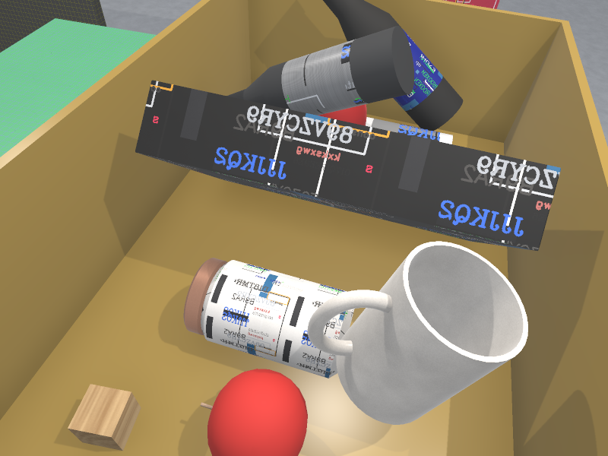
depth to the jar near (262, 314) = 33 cm
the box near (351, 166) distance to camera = 30 cm
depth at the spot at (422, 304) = 31 cm
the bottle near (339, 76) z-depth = 40 cm
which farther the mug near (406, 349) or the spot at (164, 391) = the spot at (164, 391)
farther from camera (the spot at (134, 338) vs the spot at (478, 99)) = the spot at (478, 99)
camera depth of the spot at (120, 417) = 31 cm
